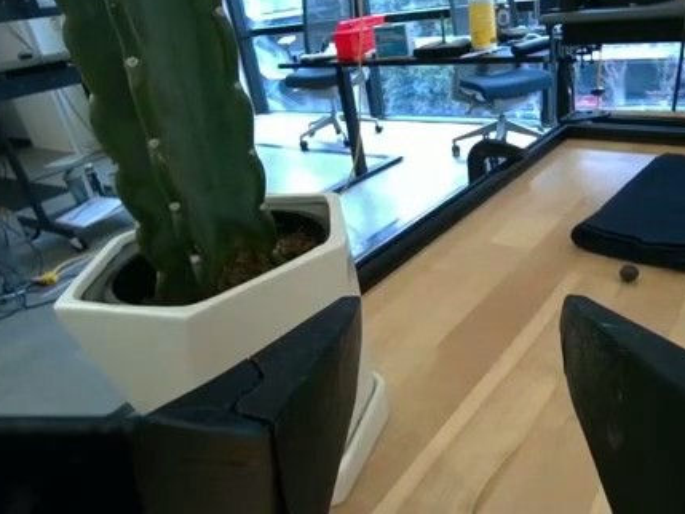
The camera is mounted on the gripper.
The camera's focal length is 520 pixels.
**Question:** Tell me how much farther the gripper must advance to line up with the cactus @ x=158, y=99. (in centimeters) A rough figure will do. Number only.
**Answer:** 12

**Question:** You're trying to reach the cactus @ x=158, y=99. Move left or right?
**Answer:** left

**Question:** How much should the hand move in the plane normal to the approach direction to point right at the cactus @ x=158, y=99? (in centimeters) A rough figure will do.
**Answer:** 12 left / 3 up

